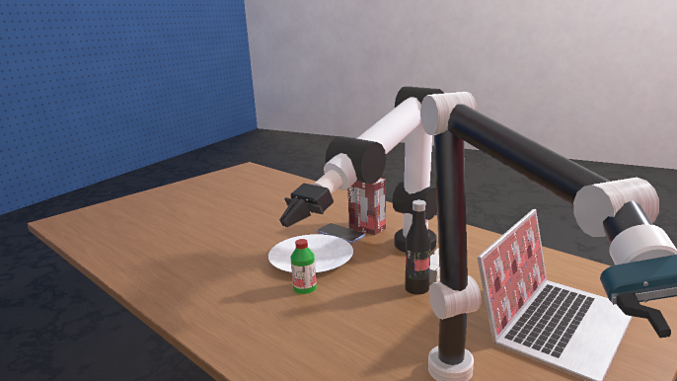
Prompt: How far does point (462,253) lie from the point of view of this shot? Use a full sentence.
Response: The estimated depth of point (462,253) from the camera is 82.5 cm.

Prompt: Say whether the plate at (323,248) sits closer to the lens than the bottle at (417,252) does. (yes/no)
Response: no

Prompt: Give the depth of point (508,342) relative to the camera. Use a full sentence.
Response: The depth at point (508,342) is 97.3 cm.

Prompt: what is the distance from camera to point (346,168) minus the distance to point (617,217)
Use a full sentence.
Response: From the viewpoint, point (346,168) is farther than point (617,217) by approximately 50.9 cm.

